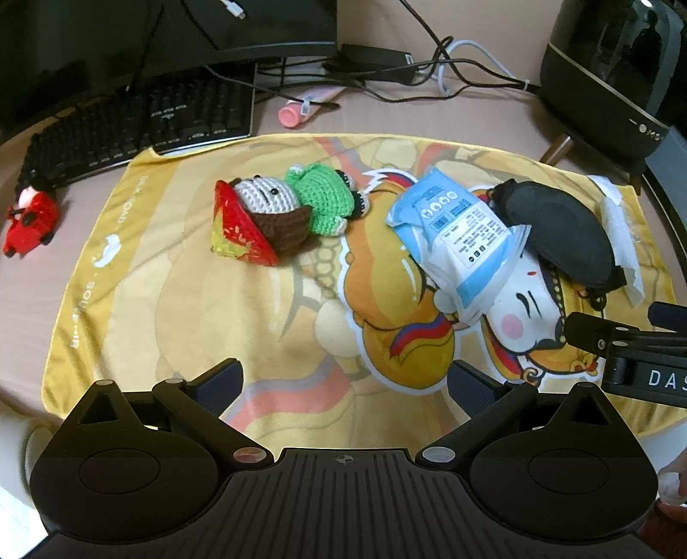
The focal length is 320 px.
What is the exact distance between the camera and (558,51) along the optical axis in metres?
0.24

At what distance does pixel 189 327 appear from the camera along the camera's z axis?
0.22 meters

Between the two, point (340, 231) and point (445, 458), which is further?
point (340, 231)

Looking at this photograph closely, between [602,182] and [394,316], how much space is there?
1.185 ft

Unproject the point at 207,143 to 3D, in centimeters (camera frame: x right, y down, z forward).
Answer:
(-15.6, -15.9, 31.7)

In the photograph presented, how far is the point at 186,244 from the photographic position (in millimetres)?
258

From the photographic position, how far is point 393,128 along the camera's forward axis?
35.0cm

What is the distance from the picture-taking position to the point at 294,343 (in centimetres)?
22.1

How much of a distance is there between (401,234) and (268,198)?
106 millimetres

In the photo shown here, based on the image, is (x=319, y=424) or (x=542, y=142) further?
(x=542, y=142)

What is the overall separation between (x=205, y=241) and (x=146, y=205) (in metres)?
0.10

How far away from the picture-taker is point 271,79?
382 mm

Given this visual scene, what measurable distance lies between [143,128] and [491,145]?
43.5 centimetres

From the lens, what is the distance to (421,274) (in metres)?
0.25

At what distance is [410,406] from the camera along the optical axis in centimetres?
19.9

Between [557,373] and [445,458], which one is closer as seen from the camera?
[445,458]

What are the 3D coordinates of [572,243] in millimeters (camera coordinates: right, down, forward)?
(211, -37, 243)
